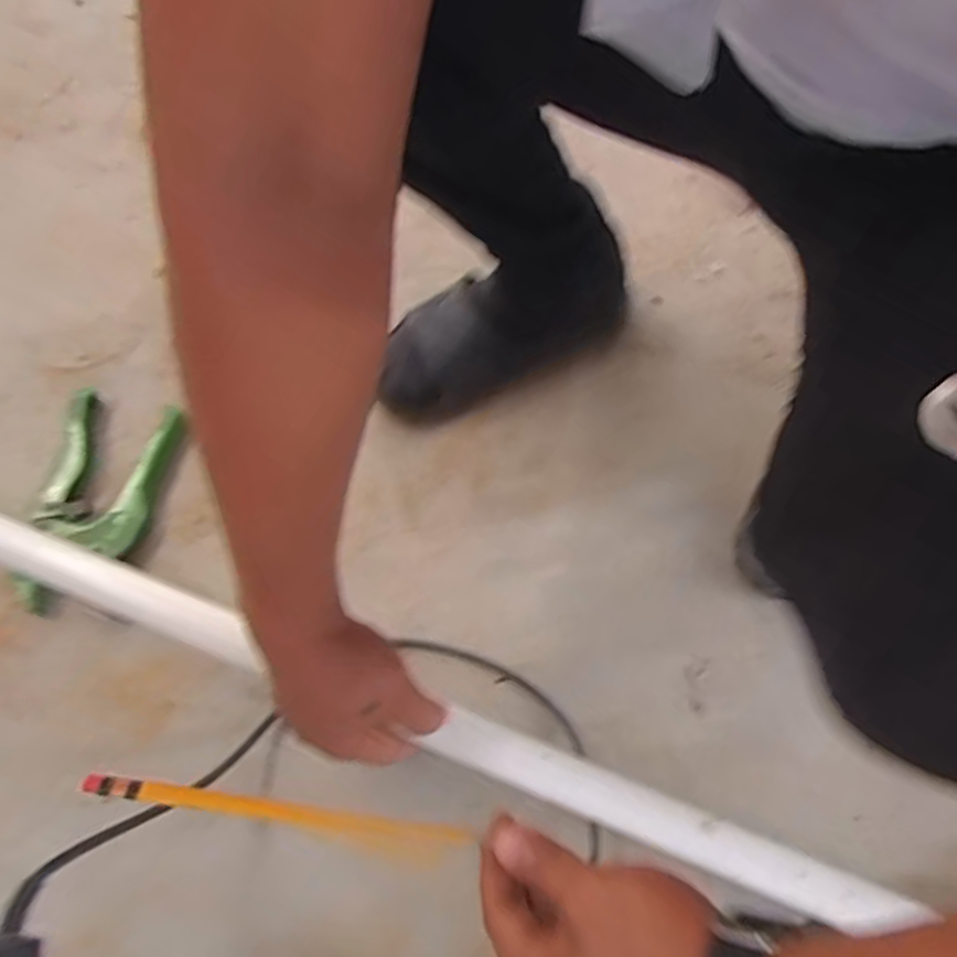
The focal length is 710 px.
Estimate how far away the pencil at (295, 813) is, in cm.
31.1
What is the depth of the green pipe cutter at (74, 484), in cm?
58.6
